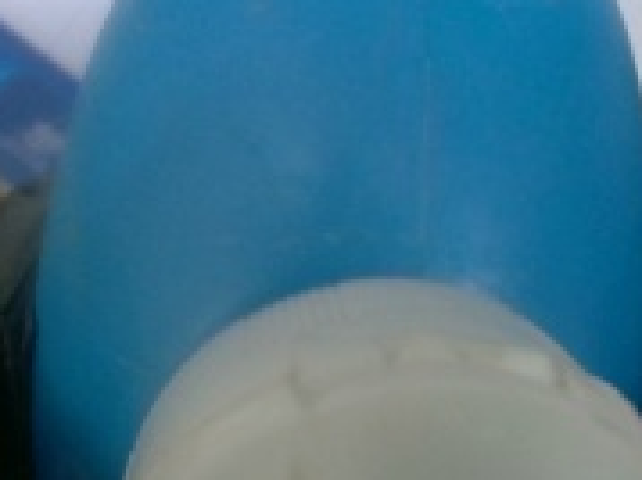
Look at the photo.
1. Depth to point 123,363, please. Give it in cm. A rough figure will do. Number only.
7
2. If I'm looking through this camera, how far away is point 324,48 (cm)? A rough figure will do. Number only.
7
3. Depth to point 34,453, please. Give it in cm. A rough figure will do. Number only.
8
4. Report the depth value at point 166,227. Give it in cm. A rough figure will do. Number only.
7
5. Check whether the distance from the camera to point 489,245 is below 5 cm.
no
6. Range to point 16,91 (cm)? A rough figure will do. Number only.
32
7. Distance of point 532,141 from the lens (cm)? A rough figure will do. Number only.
7
